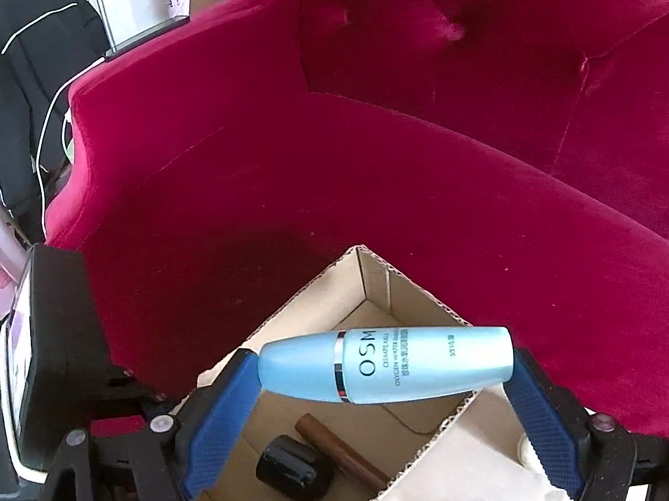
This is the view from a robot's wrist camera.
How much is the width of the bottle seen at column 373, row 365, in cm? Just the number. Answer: 2.4
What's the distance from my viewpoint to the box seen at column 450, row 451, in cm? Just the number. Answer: 20.2
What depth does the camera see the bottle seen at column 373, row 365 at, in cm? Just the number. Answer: 10.0
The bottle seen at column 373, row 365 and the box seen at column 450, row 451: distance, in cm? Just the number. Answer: 15.0
